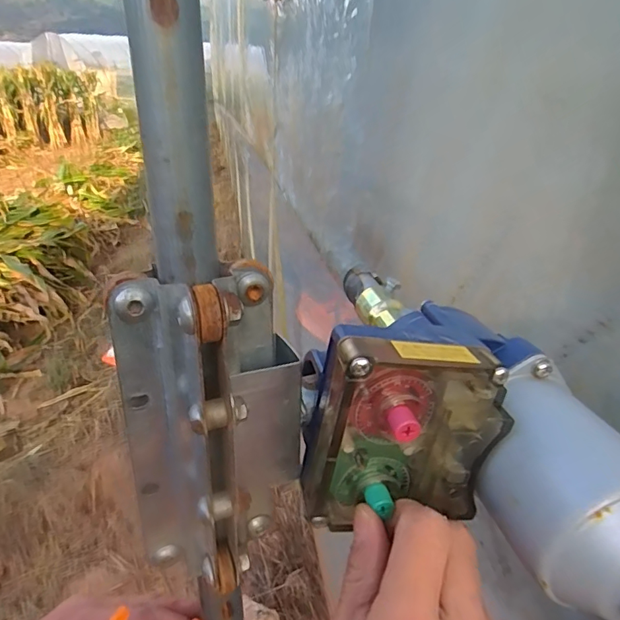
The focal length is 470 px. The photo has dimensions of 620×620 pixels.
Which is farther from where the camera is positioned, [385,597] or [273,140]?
[273,140]

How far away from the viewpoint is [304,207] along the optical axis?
0.645 m

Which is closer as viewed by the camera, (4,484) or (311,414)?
(311,414)

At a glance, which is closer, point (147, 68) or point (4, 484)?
point (147, 68)

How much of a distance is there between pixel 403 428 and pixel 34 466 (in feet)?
7.896

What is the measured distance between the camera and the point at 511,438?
20.8 centimetres

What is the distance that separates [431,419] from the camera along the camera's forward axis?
0.213 meters

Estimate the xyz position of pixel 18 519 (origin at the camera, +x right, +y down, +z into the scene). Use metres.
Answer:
(-1.062, 0.764, 1.680)

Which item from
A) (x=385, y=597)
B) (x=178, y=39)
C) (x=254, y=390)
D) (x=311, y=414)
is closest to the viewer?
(x=178, y=39)

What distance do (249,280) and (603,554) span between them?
165 millimetres

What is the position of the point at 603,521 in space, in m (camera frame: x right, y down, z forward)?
(0.104, 0.075, 0.168)

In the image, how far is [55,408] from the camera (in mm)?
2495

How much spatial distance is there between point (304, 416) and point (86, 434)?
89.34 inches

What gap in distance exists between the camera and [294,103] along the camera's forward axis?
0.845 meters

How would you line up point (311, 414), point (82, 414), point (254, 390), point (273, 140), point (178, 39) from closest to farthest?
point (178, 39)
point (254, 390)
point (311, 414)
point (273, 140)
point (82, 414)

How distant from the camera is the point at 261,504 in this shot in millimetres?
257

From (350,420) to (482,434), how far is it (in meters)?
0.060

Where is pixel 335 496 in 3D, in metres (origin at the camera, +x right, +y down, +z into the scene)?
(0.012, 0.088, 0.219)

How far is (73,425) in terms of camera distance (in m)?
2.256

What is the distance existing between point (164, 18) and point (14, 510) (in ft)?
6.763

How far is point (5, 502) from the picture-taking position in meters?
1.753

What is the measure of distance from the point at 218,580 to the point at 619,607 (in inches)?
6.52

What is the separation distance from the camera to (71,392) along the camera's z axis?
8.465ft
